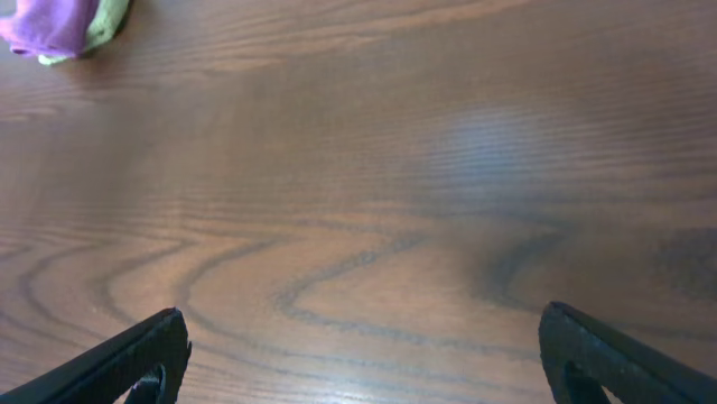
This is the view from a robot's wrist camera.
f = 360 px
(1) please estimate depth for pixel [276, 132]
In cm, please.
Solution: 31.5 cm
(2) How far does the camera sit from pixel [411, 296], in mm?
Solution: 225 mm
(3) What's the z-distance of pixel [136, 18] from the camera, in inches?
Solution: 19.1 in
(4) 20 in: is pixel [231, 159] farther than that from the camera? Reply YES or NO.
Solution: NO
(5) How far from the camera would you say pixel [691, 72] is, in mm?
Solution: 216 mm
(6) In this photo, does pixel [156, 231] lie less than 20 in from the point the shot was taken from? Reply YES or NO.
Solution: YES
